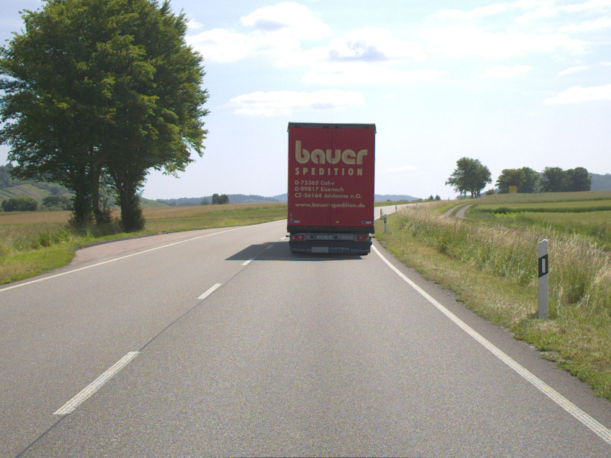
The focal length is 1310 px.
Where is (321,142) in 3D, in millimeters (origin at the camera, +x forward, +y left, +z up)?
(37373, -459, 2443)

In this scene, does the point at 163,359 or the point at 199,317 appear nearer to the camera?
the point at 163,359

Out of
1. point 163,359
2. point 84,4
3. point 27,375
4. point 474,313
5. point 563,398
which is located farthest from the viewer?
point 84,4

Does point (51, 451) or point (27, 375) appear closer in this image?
point (51, 451)

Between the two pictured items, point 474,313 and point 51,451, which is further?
point 474,313

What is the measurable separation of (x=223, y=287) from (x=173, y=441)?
1550 cm

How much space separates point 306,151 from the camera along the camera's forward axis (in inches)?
1472

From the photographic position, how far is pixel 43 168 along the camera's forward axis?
218 ft

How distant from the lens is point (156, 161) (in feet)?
231

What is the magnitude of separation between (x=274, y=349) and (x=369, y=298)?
8.10m

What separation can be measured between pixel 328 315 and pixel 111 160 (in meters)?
49.7

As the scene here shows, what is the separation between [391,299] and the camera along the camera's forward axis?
2158 cm

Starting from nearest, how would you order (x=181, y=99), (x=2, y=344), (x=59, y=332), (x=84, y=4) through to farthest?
1. (x=2, y=344)
2. (x=59, y=332)
3. (x=84, y=4)
4. (x=181, y=99)

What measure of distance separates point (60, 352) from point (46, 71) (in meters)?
52.1

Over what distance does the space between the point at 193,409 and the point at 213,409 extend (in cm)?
15

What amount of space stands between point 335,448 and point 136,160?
6178 centimetres

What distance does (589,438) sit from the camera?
344 inches

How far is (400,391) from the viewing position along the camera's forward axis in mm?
11061

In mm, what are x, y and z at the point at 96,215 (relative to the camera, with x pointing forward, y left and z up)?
(66425, 10592, 705)

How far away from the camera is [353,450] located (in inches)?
324

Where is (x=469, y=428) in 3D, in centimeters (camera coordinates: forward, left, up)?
(916, -115, -139)

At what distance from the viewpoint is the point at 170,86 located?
236 ft

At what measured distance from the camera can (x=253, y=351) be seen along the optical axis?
13.9m
